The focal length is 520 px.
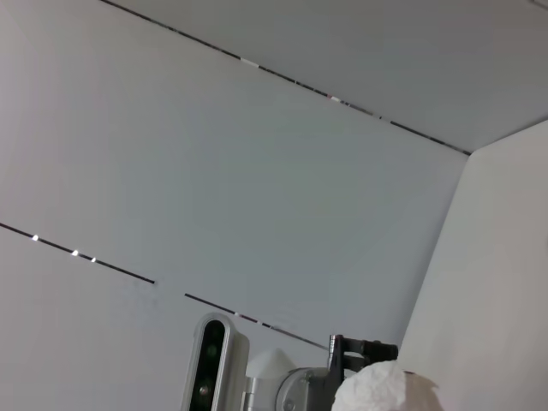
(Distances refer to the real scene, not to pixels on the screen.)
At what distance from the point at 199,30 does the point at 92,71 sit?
0.632 feet

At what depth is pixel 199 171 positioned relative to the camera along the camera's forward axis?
2.847 ft

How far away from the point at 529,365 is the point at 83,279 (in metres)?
0.655

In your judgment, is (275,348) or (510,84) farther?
(275,348)

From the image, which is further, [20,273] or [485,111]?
[20,273]

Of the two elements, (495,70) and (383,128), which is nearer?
(495,70)

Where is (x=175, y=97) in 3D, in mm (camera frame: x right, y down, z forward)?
(-174, -183, 869)

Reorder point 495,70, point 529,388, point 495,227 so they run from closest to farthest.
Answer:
point 529,388, point 495,70, point 495,227

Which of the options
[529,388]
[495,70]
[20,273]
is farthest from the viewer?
[20,273]

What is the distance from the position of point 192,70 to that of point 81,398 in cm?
56.4

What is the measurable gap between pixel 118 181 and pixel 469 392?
0.605 metres

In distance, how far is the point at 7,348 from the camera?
835 mm

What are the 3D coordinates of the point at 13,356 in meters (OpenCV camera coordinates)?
(-0.425, 0.240, 0.835)

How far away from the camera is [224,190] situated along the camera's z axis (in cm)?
86.9

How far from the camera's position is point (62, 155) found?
853 mm

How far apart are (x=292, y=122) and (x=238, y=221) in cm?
19.1

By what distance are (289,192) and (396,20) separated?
0.351 metres

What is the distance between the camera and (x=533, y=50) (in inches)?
22.25

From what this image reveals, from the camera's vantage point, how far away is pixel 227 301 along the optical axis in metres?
0.863

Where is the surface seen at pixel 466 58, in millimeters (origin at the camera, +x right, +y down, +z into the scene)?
(224, -178, 629)

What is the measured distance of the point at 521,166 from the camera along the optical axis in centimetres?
70.9

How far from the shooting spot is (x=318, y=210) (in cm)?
88.0

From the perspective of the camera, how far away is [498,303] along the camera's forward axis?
626mm
